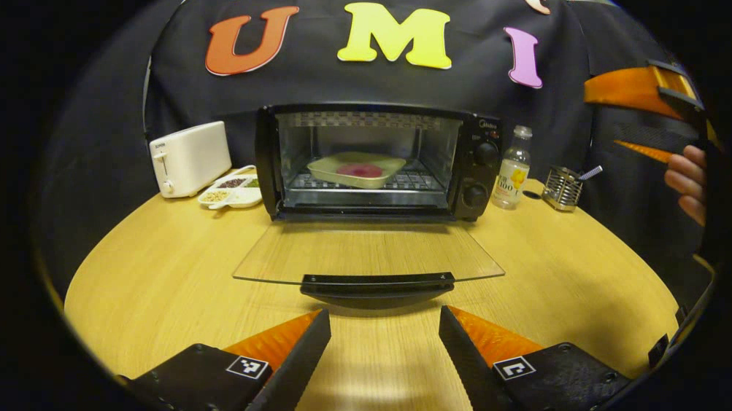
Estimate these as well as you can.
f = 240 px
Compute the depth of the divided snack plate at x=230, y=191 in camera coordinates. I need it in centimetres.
42.7 cm
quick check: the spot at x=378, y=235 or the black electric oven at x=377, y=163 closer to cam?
The spot at x=378, y=235
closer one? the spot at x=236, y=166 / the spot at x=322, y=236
The spot at x=322, y=236
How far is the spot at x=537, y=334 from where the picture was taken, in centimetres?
15.5 cm
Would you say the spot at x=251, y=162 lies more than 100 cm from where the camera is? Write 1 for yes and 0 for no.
0
